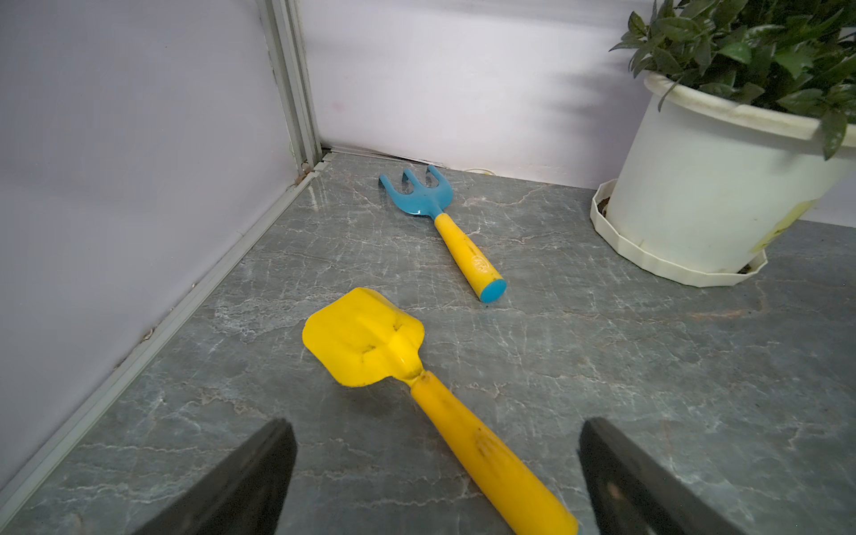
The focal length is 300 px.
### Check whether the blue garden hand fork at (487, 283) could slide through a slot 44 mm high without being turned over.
Yep

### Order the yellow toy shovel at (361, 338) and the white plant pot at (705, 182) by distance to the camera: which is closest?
The yellow toy shovel

